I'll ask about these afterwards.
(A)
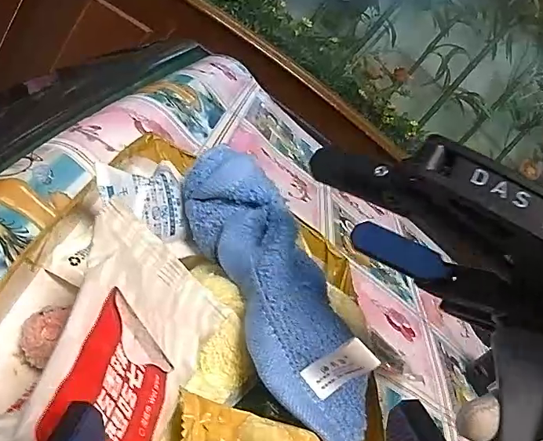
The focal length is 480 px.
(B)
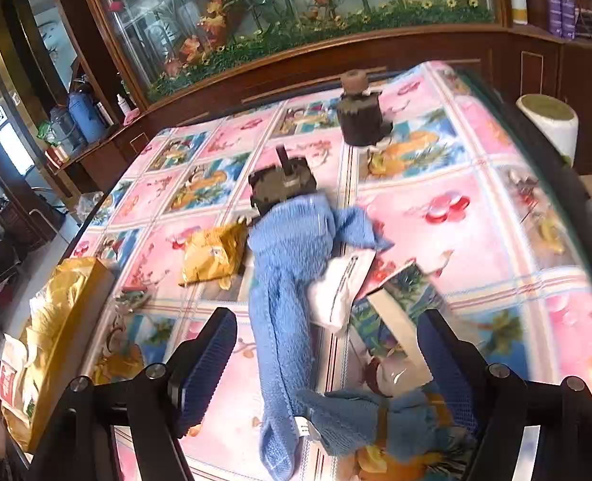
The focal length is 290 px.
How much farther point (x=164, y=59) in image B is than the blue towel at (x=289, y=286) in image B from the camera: 971 mm.
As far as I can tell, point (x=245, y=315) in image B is 250 mm from the camera.
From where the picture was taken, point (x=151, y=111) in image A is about 433 mm away.
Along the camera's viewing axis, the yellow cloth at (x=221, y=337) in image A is 214 mm out.
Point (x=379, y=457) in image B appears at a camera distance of 141 mm.
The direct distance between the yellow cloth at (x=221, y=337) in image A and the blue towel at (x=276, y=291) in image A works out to 33 mm.
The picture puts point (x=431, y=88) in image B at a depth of 376 mm.
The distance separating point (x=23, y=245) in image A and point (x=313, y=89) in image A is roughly 1237 mm.
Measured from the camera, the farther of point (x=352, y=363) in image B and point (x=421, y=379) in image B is point (x=352, y=363) in image B.
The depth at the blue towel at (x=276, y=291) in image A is 213 mm.
